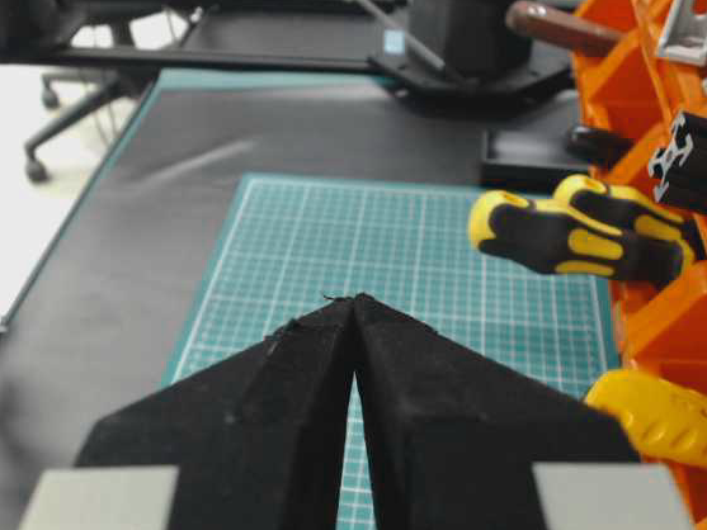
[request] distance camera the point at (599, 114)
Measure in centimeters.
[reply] 46 cm
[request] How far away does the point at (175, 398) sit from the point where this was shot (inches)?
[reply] 3 in
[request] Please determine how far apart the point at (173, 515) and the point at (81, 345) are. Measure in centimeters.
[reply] 49 cm
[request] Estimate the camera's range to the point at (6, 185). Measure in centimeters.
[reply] 184 cm
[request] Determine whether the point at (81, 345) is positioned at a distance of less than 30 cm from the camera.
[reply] no
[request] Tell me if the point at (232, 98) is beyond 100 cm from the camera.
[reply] no
